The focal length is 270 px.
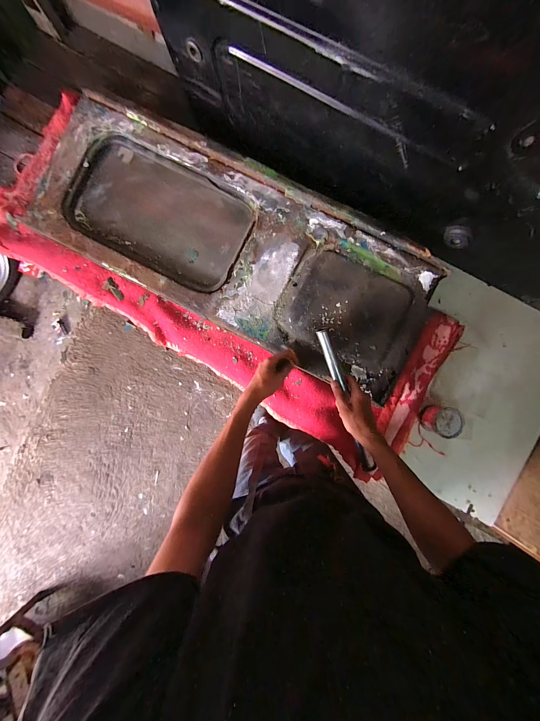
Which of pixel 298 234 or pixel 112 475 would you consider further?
pixel 112 475

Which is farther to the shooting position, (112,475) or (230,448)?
(112,475)

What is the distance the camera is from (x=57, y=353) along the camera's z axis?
150.2 cm

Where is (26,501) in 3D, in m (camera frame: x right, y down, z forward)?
(-1.249, 0.721, 1.367)

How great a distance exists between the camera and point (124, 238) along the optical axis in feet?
2.181

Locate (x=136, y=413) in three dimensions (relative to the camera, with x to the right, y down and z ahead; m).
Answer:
(-0.691, 0.274, 1.377)

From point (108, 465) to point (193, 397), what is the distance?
559 millimetres

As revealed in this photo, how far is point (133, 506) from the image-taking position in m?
1.345

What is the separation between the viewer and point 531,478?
65.7 cm

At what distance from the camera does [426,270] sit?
24.71 inches

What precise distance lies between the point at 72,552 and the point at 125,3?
204.7 centimetres

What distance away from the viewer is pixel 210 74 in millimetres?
543

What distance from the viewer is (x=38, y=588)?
1.342 meters

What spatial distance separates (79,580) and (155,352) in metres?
1.218

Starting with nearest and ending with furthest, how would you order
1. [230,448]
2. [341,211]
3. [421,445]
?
[230,448], [341,211], [421,445]

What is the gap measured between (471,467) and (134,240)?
103.7 centimetres

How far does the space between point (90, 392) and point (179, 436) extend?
51.8cm

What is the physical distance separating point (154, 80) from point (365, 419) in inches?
41.90

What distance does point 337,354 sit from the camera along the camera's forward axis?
64.1cm

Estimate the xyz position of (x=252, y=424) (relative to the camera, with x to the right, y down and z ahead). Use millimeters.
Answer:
(-87, 326, 1352)

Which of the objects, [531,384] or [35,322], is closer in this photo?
[531,384]

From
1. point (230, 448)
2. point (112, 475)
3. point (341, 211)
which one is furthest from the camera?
point (112, 475)

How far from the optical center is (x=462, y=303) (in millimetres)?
690
